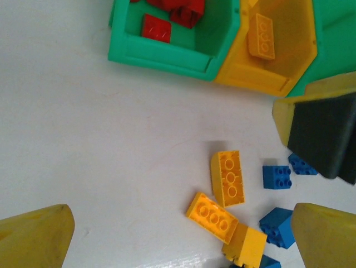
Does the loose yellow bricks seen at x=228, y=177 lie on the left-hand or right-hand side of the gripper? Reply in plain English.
The loose yellow bricks seen at x=228, y=177 lies to the gripper's right.
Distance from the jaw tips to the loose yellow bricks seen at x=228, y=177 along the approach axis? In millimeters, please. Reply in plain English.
In the pointing direction, the distance still to close between the jaws and the loose yellow bricks seen at x=228, y=177 is 148 millimeters.
